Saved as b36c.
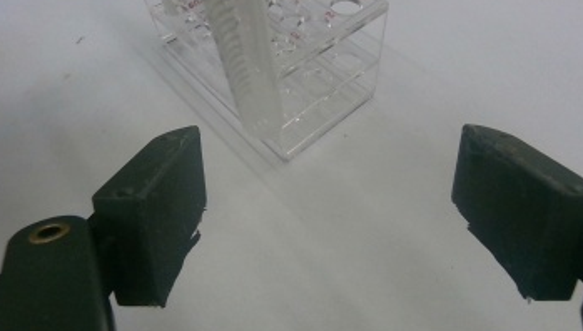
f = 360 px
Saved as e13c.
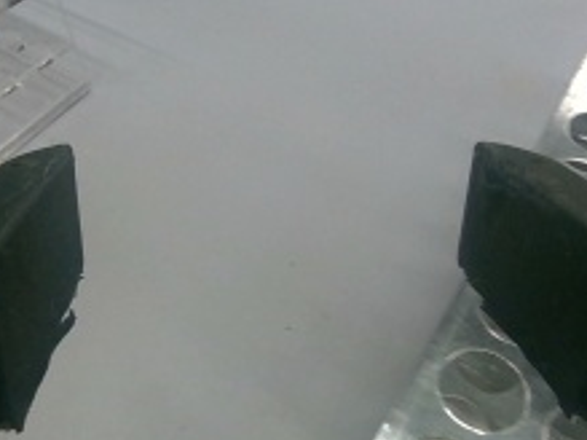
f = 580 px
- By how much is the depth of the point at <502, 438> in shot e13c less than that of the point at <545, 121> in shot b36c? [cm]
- 9.5 cm.
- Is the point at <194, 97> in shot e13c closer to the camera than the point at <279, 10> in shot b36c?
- No.
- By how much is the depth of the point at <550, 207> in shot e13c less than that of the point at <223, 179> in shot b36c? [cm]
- 13.5 cm.
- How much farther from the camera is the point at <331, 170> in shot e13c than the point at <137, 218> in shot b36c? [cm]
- 20.1 cm.
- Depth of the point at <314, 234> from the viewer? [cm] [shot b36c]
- Roughly 19.8 cm.
